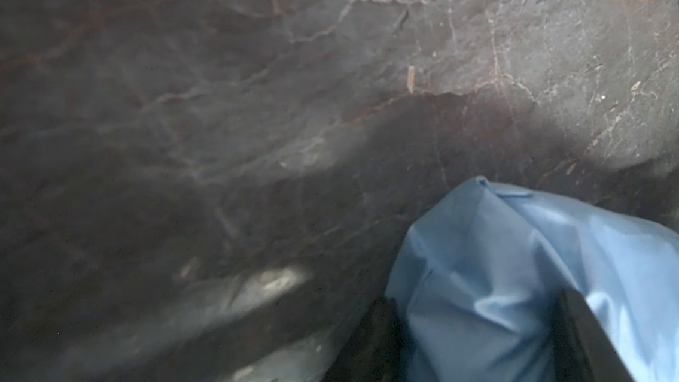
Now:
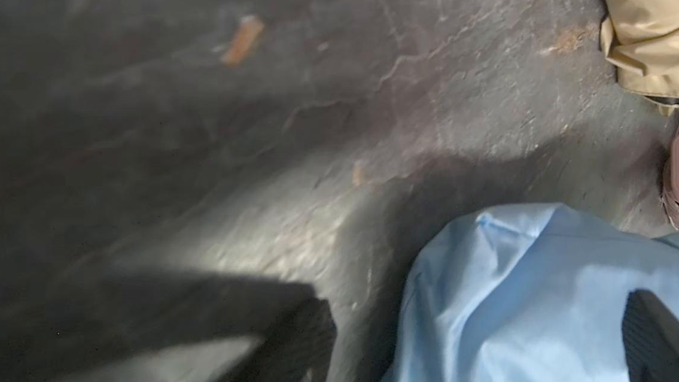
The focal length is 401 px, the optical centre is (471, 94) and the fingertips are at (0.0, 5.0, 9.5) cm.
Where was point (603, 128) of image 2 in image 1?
out of view
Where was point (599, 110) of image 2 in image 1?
[678, 74]
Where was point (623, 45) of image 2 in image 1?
out of view
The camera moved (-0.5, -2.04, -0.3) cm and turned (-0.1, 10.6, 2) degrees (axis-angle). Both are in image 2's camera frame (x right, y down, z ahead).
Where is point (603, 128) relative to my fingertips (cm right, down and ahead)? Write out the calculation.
Same point in image 1: out of view, so can't triangulate
Estimated depth ≈ 22.2 cm
Right of the camera ≈ 7.3 cm
Down from the camera ≈ 1.7 cm
Offset = (right, down, depth) − fingertips = (7.3, 1.7, 22.2) − (0.0, 5.0, 9.5) = (7.3, -3.3, 12.7) cm
Would the fingertips close on that exact spot? no
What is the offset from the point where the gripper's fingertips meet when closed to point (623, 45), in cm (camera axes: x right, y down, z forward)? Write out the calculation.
Same point in image 1: out of view, so can't triangulate
Estimated depth ≈ 19.6 cm
Right of the camera = (x − centre x) × depth ÷ focal length = (623 − 471) × 19.6 ÷ 401 = 7.4 cm
Down from the camera = (y − centre y) × depth ÷ focal length = (45 − 94) × 19.6 ÷ 401 = -2.4 cm
Offset = (right, down, depth) − fingertips = (7.4, -2.4, 19.6) − (0.0, 5.0, 9.5) = (7.4, -7.4, 10.1) cm
Would the fingertips close on that exact spot? no
